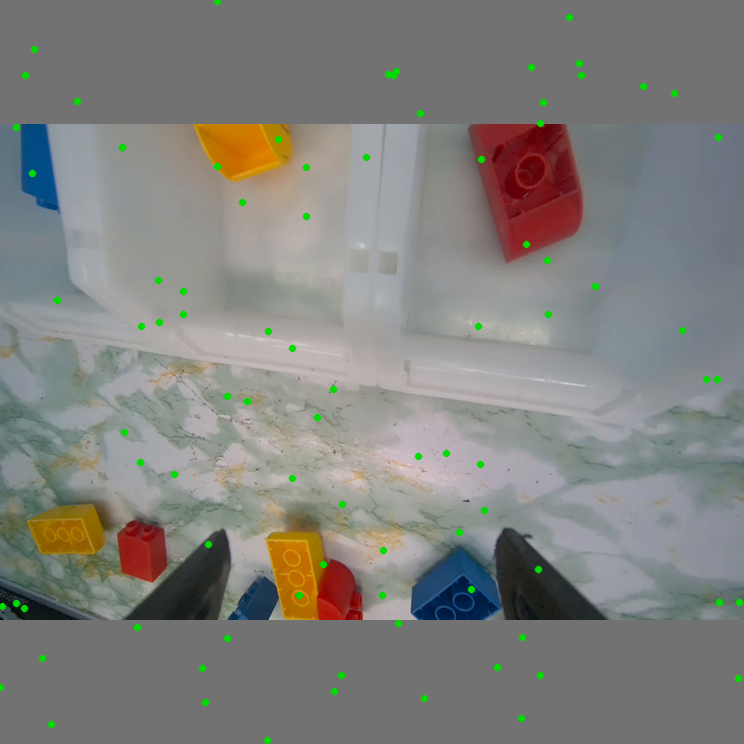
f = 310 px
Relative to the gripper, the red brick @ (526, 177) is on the right.
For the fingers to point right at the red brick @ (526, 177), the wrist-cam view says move up.
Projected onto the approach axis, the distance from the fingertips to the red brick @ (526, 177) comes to 9.7 cm.
